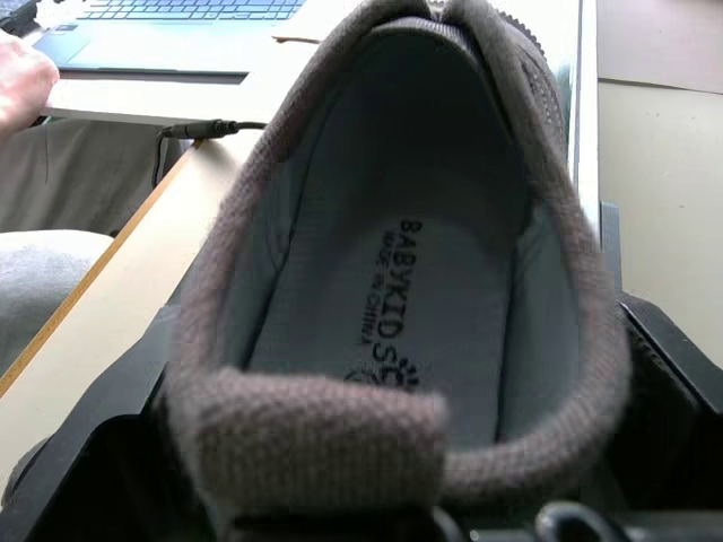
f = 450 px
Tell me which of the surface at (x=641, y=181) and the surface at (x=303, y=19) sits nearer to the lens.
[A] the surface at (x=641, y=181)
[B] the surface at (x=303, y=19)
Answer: [A]
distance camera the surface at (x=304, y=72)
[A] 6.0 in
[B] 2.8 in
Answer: [B]
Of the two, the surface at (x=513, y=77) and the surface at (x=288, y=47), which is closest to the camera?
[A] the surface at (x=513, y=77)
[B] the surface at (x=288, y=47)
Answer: [A]
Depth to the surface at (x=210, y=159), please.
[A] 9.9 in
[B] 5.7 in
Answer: [A]
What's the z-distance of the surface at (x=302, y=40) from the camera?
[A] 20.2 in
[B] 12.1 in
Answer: [B]
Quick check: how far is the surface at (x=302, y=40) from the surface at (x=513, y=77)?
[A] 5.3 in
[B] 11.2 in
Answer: [B]
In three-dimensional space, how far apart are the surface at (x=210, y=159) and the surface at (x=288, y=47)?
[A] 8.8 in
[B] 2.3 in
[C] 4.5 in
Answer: [C]
